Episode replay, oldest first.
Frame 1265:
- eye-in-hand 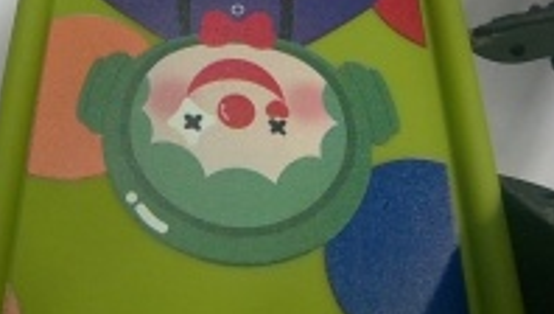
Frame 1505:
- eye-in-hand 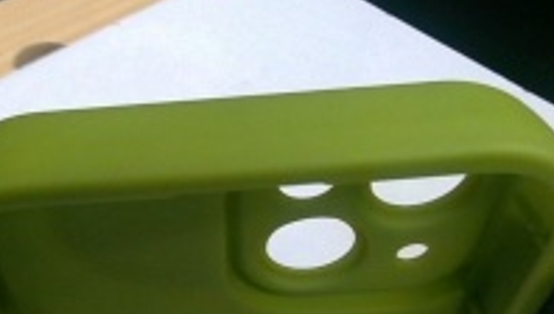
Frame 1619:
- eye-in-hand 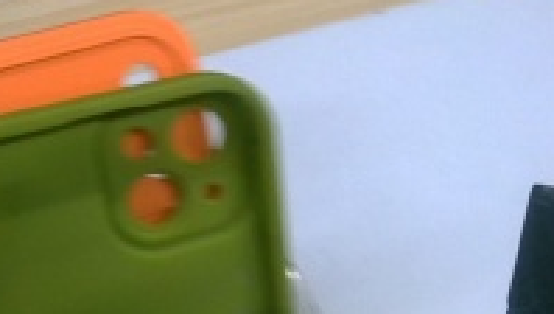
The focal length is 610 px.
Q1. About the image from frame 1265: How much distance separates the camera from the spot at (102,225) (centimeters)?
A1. 7.5 cm or so.

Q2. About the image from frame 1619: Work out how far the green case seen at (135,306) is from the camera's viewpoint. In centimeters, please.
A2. That's 14.4 cm.

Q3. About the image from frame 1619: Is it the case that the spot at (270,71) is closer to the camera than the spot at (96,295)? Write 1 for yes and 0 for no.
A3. 0

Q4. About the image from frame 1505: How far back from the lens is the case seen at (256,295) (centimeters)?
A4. About 8.5 cm from the camera.

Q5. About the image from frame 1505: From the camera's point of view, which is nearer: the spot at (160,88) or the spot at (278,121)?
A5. The spot at (278,121).

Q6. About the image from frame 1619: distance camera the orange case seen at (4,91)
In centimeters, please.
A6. 12.8 cm from the camera.

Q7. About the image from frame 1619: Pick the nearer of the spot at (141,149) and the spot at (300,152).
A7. The spot at (141,149) is nearer.

